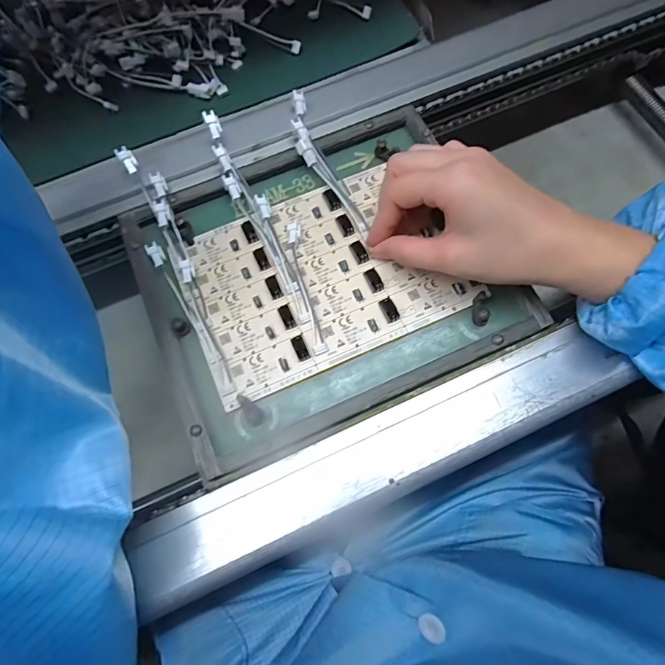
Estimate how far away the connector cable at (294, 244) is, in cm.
28.7
